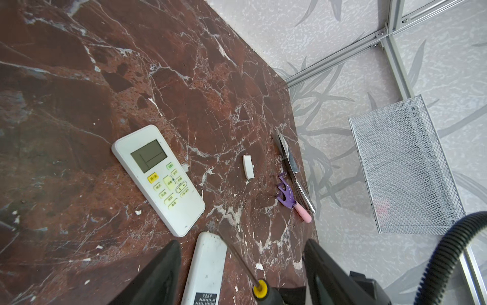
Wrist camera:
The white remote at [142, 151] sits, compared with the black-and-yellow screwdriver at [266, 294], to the left in the photo.
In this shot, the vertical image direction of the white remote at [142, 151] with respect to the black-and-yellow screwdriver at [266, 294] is up.
